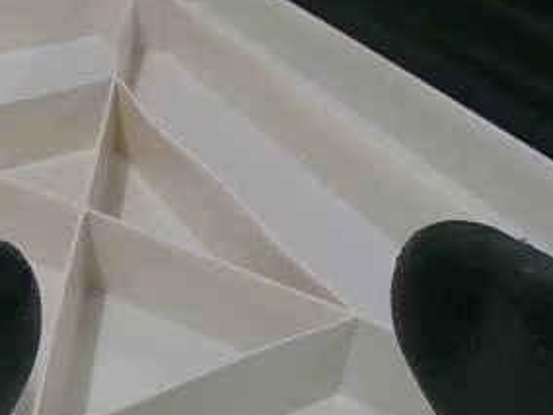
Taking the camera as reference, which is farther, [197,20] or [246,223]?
[197,20]

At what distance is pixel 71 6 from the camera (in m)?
0.407

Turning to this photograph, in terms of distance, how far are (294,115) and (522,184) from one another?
0.094 meters

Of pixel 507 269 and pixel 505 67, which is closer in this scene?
pixel 507 269

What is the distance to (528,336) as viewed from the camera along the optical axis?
0.256 ft

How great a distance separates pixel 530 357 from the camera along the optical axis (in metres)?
0.077

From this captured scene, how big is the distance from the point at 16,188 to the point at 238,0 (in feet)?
0.684

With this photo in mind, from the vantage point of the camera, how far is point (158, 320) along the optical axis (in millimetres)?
237

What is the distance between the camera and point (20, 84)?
0.345 m

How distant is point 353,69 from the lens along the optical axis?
37.1 centimetres

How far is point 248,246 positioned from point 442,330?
174 millimetres

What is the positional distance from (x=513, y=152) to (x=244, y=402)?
0.540ft

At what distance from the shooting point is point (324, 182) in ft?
1.028

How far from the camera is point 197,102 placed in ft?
1.188

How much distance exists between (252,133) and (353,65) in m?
0.063

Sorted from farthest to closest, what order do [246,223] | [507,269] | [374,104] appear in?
1. [374,104]
2. [246,223]
3. [507,269]

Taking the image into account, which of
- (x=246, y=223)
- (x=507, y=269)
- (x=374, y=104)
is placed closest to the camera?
(x=507, y=269)

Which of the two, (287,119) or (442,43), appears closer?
(287,119)

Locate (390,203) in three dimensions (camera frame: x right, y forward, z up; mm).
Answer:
(41, 301, 2)

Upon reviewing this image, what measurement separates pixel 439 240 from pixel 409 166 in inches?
8.69

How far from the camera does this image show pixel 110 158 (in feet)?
1.008

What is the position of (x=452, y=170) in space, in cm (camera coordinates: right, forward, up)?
(6.8, 32.5, 1.5)

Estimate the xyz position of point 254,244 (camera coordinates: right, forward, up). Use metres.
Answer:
(-0.008, 0.264, -0.012)
